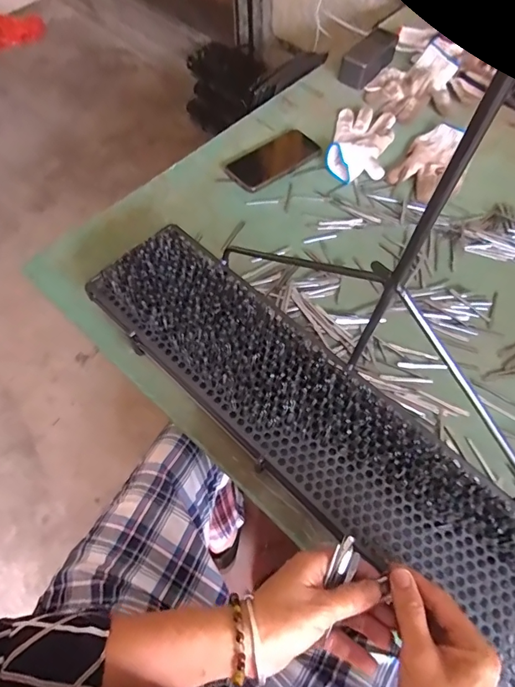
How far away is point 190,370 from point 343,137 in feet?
1.771

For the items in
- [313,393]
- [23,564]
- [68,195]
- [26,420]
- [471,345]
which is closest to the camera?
[313,393]

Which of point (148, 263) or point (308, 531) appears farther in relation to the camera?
point (148, 263)

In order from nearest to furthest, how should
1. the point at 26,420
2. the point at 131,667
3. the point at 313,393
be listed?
the point at 131,667, the point at 313,393, the point at 26,420

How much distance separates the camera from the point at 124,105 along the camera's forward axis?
1733mm

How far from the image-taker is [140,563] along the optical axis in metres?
0.491

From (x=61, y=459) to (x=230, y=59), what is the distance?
1.425m

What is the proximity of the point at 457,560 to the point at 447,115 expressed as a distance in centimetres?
77.0

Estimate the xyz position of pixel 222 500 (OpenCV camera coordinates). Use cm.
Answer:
(-6.1, 27.5, 74.2)

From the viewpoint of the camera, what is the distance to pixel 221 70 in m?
1.521

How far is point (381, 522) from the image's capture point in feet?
1.332

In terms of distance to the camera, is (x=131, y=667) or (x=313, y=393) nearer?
(x=131, y=667)

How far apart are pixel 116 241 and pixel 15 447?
75.5 centimetres

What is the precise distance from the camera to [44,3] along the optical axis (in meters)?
2.060

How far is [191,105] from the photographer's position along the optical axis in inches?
64.35

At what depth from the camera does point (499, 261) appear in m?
0.633

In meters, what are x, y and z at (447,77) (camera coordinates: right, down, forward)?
(0.366, -0.514, 0.815)

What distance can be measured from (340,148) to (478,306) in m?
0.338

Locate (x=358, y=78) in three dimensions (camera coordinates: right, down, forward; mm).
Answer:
(194, -512, 817)

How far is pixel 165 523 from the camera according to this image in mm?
527

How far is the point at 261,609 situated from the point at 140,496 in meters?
0.288

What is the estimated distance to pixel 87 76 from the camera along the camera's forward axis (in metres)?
1.720

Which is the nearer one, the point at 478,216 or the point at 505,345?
the point at 505,345
